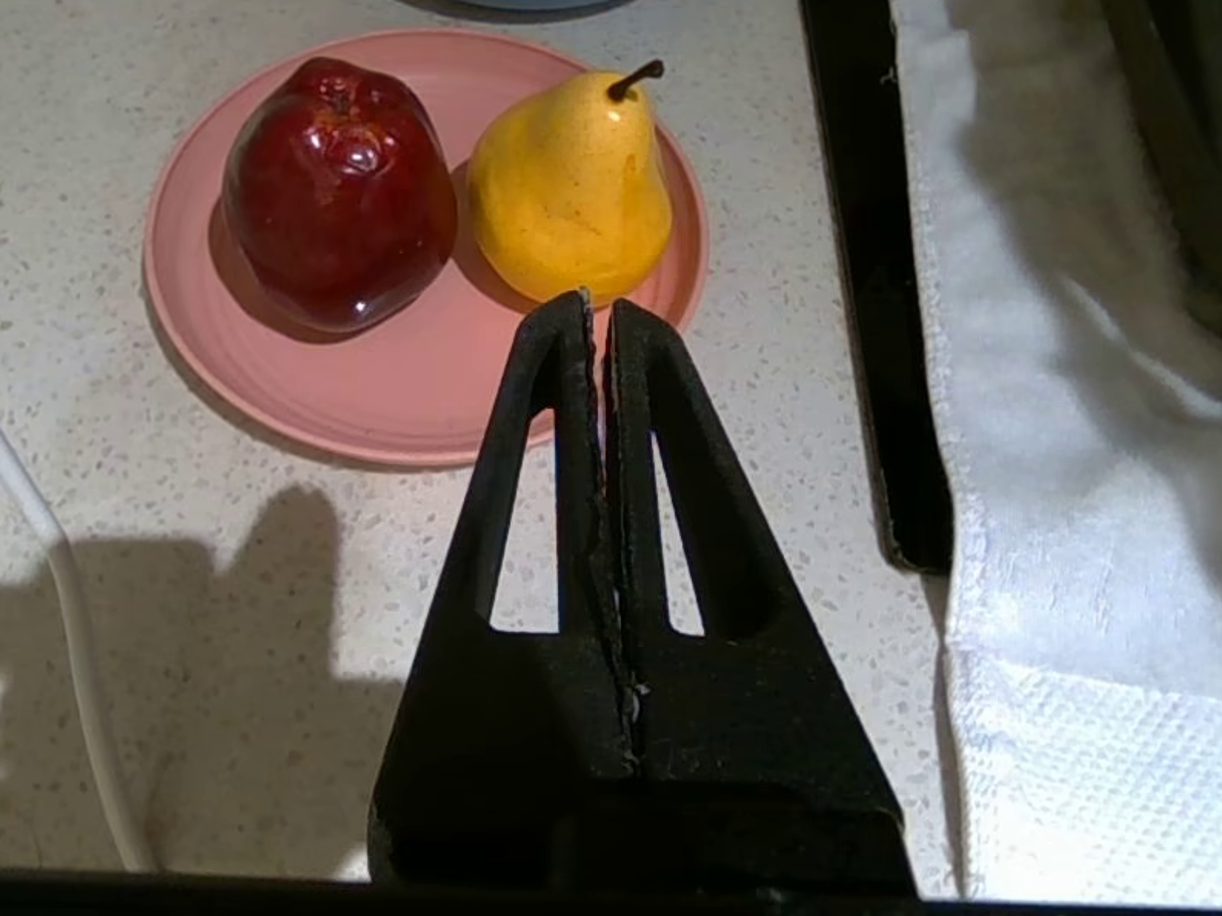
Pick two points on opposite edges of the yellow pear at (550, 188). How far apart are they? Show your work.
Actual size ≈ 6.3 cm
Endpoints: (471, 195), (664, 179)
Apparent size = √((664 - 471)² + (195 - 179)²) = 194 px
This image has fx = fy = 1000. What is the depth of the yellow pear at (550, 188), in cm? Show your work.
Distance from the camera = focal length × actual size / apparent size = 1000 × 6.3 / 194 = 32.5 cm
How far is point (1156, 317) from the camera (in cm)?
37.3
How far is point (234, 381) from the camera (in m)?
0.324
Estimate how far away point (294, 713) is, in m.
0.284
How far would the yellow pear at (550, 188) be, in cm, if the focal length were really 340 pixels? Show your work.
Distance from the camera = focal length × actual size / apparent size = 340 × 6.3 / 194 = 11.0 cm
